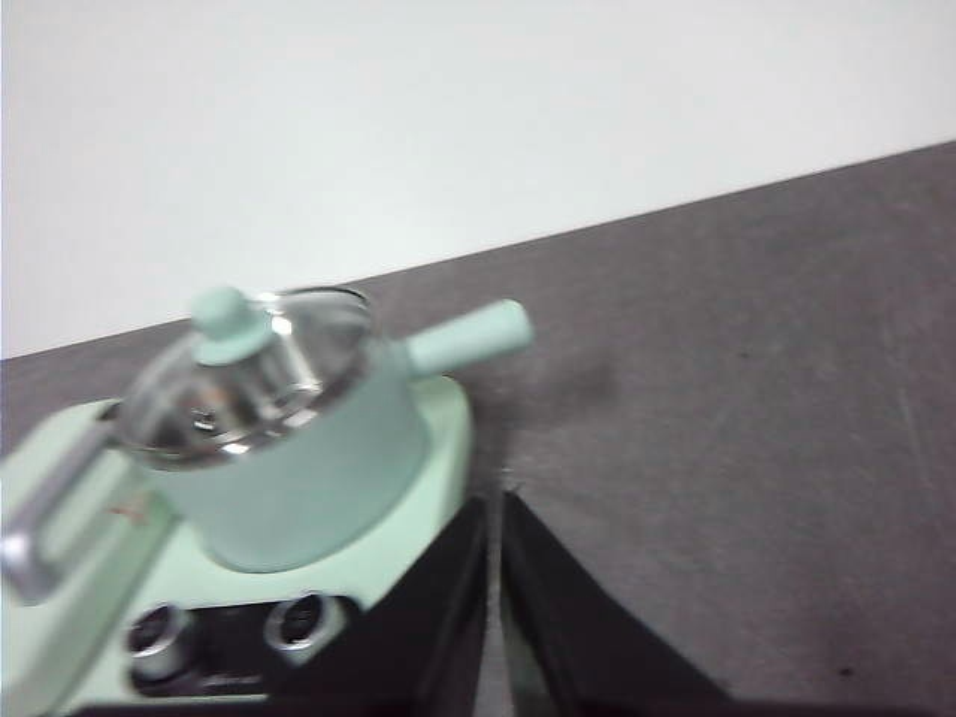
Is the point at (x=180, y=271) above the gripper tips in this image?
Yes.
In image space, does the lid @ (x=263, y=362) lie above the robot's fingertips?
Yes.
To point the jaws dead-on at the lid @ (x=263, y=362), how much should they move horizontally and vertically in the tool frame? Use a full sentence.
It's 126 mm left and 67 mm down in the gripper's frame.
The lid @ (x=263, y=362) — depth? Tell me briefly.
Close to 375 mm.
